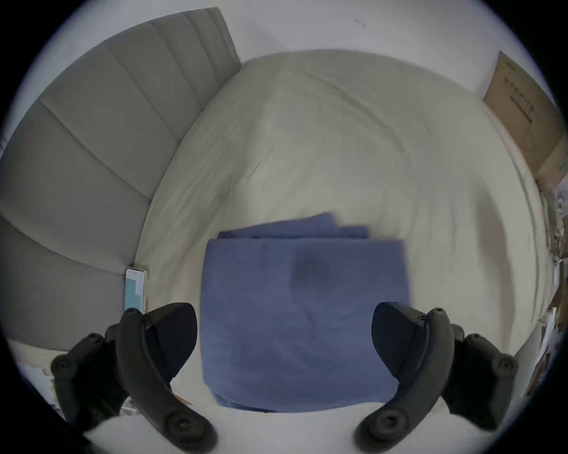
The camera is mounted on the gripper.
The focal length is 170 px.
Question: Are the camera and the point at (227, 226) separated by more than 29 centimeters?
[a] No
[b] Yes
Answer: a

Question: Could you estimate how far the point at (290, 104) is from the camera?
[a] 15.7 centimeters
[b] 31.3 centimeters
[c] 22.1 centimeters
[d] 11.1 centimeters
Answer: b

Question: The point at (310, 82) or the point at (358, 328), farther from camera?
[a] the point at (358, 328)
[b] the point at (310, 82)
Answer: b

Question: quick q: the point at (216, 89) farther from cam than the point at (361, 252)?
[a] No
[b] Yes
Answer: b

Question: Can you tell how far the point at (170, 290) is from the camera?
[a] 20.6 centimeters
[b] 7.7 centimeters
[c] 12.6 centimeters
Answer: a

